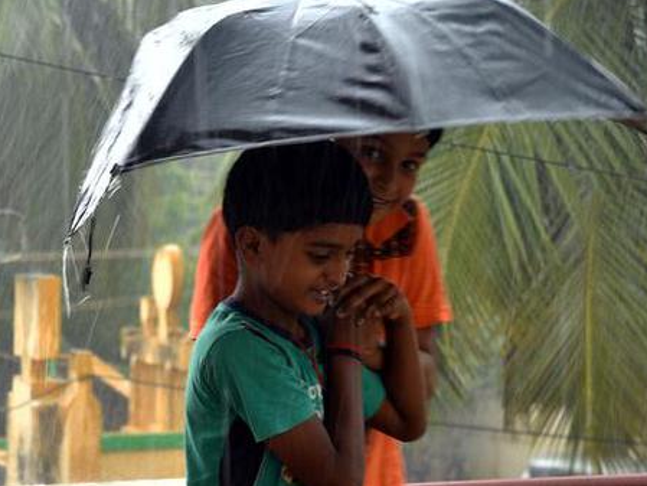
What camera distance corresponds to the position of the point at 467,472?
27258 millimetres

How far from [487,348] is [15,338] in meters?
2.54

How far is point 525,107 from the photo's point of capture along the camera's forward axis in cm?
525

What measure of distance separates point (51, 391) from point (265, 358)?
41.6 feet

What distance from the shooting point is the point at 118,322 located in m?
22.3

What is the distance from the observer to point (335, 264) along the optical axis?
550 cm

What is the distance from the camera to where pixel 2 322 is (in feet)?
59.6

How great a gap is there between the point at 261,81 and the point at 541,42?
49 centimetres

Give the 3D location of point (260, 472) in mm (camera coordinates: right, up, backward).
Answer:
(-93, -337, -5347)

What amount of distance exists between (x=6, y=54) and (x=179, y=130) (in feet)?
37.2

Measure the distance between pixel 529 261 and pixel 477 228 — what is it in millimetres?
585

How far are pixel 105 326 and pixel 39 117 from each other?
4910 mm

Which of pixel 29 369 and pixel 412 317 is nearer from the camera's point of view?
pixel 412 317

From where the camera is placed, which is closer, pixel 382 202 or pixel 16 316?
pixel 382 202

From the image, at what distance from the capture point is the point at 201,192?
903 inches

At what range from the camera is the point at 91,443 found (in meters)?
17.9

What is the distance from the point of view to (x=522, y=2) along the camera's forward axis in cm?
1609

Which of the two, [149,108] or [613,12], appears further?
[613,12]

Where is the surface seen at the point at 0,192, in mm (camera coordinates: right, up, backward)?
(-1602, 250, -18020)

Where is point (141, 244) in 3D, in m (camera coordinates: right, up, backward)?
(-1.03, -0.01, -20.51)

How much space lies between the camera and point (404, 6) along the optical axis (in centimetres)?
561
